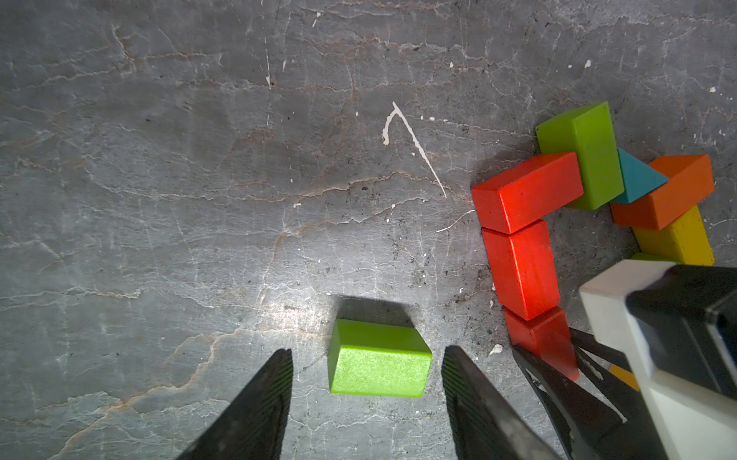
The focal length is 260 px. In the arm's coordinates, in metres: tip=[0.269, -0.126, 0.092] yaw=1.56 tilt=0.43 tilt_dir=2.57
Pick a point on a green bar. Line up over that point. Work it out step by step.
Green bar: at (587, 151)
Spot straight below the gripper: (339, 288)
Offset right in the image ≈ 0.156 m
Offset up in the image ≈ 0.085 m
Image right, in the arm's axes = (cos(yaw), sin(yaw)) = (cos(1.56), sin(1.56)) = (0.011, 1.000)
Image up, in the arm's axes = (-sin(yaw), cos(yaw)) = (-1.000, 0.011)
Move = offset right × image right + offset up × image up = 0.156 × (0.011, 1.000) + 0.085 × (-1.000, 0.011) = (-0.083, 0.157) m
New position = tip + move = (0.269, -0.126) + (-0.083, 0.157) = (0.186, 0.031) m
Distance to move = √((-0.083)² + 0.157²) = 0.178 m
Lined up already (within 0.02 m)? 0.178 ≥ 0.02, so no
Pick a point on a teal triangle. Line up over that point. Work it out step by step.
Teal triangle: at (638, 180)
Spot straight below the gripper: (339, 288)
Offset right in the image ≈ 0.203 m
Offset up in the image ≈ 0.067 m
Image right, in the arm's axes = (cos(yaw), sin(yaw)) = (cos(1.56), sin(1.56)) = (0.011, 1.000)
Image up, in the arm's axes = (-sin(yaw), cos(yaw)) = (-1.000, 0.011)
Move = offset right × image right + offset up × image up = 0.203 × (0.011, 1.000) + 0.067 × (-1.000, 0.011) = (-0.065, 0.204) m
New position = tip + move = (0.269, -0.126) + (-0.065, 0.204) = (0.204, 0.078) m
Distance to move = √((-0.065)² + 0.204²) = 0.214 m
Lined up already (within 0.02 m)? 0.214 ≥ 0.02, so no
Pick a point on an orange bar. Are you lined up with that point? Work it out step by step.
Orange bar: at (670, 191)
Spot straight below the gripper: (339, 288)
Offset right in the image ≈ 0.237 m
Offset up in the image ≈ 0.060 m
Image right, in the arm's axes = (cos(yaw), sin(yaw)) = (cos(1.56), sin(1.56)) = (0.011, 1.000)
Image up, in the arm's axes = (-sin(yaw), cos(yaw)) = (-1.000, 0.011)
Move = offset right × image right + offset up × image up = 0.237 × (0.011, 1.000) + 0.060 × (-1.000, 0.011) = (-0.057, 0.238) m
New position = tip + move = (0.269, -0.126) + (-0.057, 0.238) = (0.212, 0.112) m
Distance to move = √((-0.057)² + 0.238²) = 0.245 m
Lined up (within 0.02 m)? 0.245 ≥ 0.02, so no
